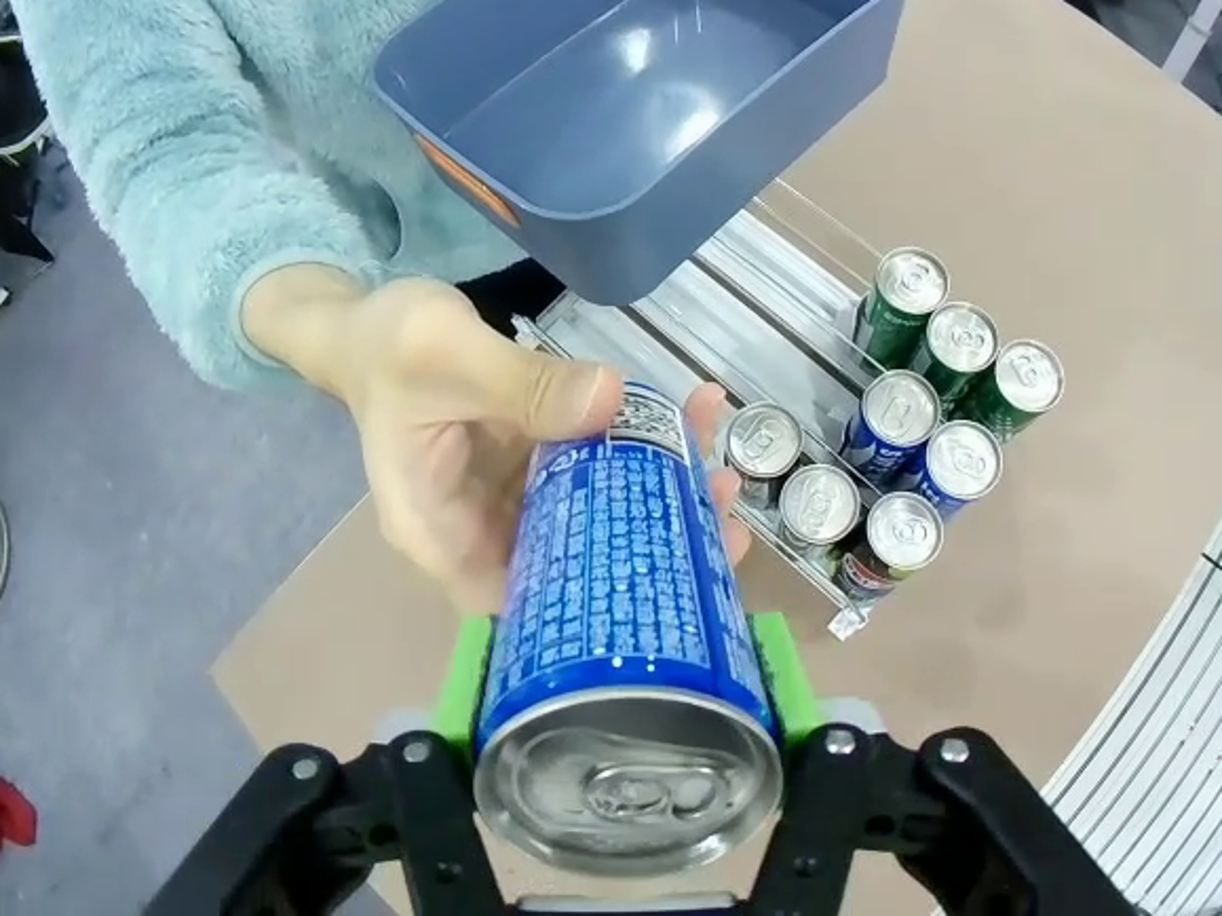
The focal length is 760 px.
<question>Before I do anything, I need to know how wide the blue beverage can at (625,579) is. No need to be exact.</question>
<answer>Side to side, the width of the blue beverage can at (625,579) is about 0.04 m.</answer>
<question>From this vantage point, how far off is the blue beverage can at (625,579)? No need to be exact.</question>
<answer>In this image, the depth of the blue beverage can at (625,579) is roughly 0.12 m.</answer>
